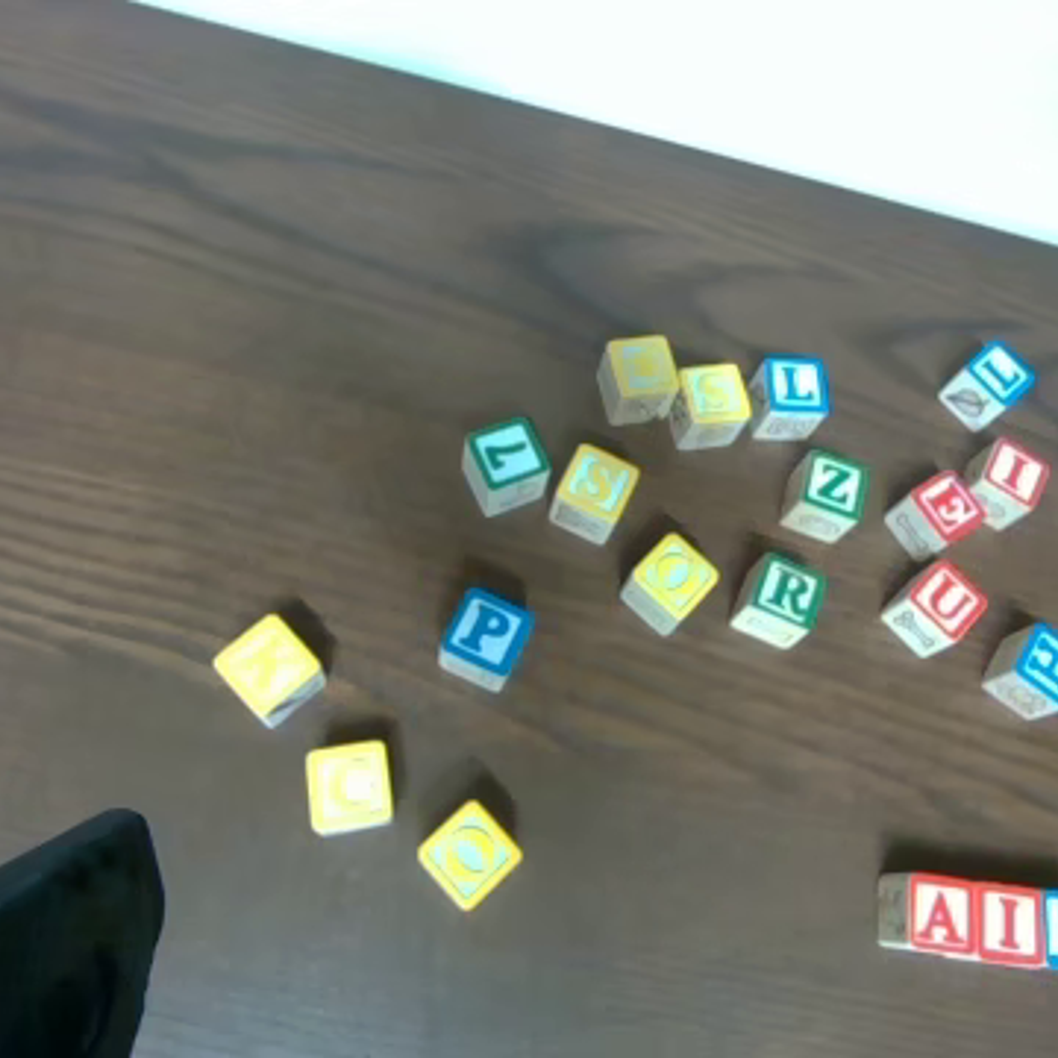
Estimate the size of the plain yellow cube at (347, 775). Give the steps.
Real size ≈ 3.2 cm
Opposite edges: (343, 744), (355, 829)
Apparent size = √((355 − 343)² + (829 − 744)²) = 86 px
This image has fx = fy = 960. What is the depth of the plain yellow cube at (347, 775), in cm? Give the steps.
Distance from the camera = focal length × real size / apparent size = 960 × 3.2 / 86 = 35.7 cm
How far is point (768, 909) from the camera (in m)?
0.405
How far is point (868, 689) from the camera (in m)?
0.450
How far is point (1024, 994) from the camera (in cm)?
41.2
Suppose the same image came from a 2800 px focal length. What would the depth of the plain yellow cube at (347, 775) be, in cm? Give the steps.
Distance from the camera = focal length × real size / apparent size = 2800 × 3.2 / 86 = 104.2 cm
